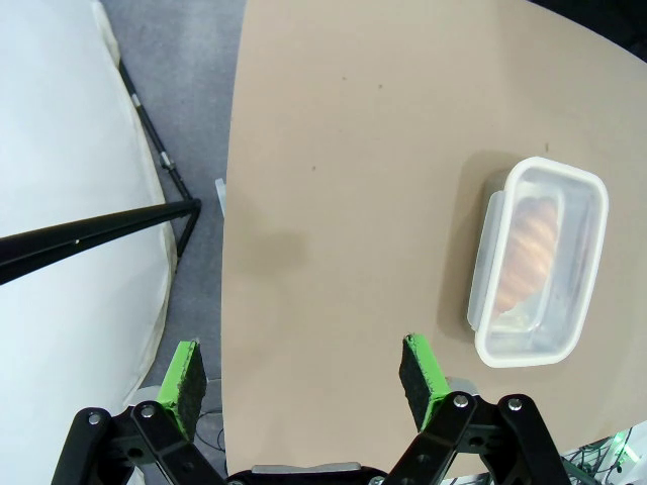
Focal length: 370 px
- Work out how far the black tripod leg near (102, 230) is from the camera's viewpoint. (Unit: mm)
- 484 millimeters.
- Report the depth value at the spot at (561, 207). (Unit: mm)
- 324 millimeters.
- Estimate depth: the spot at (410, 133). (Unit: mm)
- 316 millimeters.
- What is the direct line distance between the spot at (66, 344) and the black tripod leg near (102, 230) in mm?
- 315 millimeters.
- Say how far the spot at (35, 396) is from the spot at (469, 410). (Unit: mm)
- 743 millimeters.
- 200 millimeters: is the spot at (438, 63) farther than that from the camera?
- Yes.
